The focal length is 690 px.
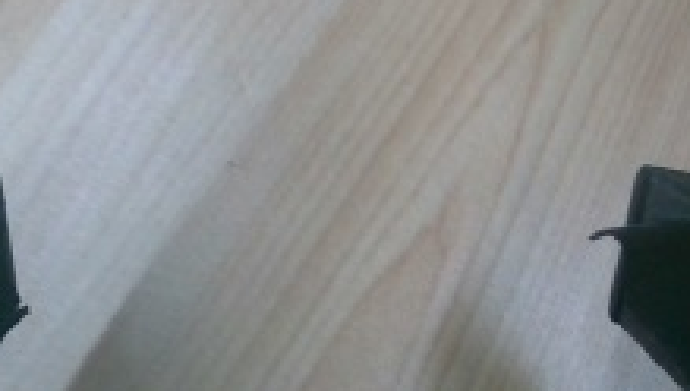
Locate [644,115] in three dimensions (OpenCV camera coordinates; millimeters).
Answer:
(59, -16, 143)

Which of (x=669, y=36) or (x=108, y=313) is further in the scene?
(x=669, y=36)

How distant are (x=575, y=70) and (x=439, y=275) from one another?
0.178ft

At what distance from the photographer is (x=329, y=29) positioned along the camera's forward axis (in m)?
0.143

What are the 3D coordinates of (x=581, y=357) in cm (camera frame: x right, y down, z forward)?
(4.0, 2.8, 12.1)

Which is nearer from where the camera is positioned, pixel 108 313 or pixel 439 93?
pixel 108 313

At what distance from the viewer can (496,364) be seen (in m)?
0.119

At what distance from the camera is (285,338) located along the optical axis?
0.115 m

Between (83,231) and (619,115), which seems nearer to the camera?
(83,231)

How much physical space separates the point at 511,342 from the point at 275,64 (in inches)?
2.72

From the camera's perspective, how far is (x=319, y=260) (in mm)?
122

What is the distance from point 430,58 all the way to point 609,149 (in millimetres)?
39

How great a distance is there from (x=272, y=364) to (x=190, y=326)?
1.5 centimetres

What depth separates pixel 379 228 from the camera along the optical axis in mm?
126

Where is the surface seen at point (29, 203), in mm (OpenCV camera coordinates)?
(-58, 1, 119)

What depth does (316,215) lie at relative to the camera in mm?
125

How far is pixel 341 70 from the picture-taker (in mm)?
139

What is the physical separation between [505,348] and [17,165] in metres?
0.094

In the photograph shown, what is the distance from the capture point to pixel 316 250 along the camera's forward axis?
123 millimetres

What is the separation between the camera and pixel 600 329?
0.405 feet
